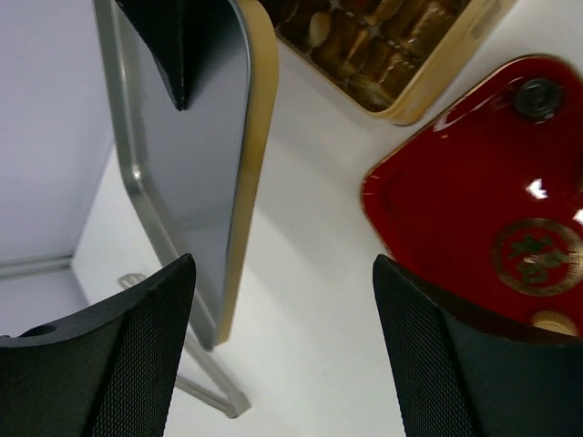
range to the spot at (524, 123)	0.244m
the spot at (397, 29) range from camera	0.279m
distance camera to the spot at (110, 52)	0.235m
